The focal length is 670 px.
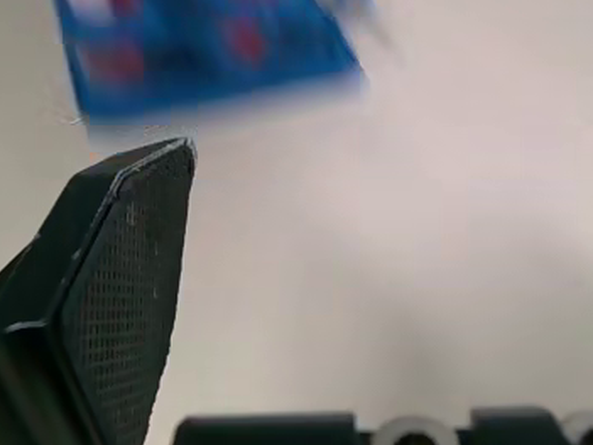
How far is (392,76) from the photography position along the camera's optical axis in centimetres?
29.3

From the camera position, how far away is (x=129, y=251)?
7.9 cm

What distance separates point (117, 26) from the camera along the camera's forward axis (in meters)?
0.254

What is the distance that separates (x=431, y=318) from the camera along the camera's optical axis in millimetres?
212

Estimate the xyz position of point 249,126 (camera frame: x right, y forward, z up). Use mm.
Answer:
(-19, 274, 40)

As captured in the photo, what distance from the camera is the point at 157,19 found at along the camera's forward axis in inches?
10.19

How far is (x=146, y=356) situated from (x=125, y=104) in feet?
0.665

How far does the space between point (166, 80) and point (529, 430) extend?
0.783 feet

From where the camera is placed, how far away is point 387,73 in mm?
295

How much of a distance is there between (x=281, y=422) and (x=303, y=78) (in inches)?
9.71

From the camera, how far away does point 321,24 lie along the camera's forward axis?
0.291 m

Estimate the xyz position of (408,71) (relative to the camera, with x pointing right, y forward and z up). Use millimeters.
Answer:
(50, 295, 68)

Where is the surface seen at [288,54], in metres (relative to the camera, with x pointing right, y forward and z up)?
(-0.003, 0.283, 0.072)

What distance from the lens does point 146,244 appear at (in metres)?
0.084

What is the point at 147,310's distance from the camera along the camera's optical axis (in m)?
0.084

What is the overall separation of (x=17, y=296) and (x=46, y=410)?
11 mm

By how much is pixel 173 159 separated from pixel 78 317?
34 mm

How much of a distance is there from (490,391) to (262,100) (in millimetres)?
152
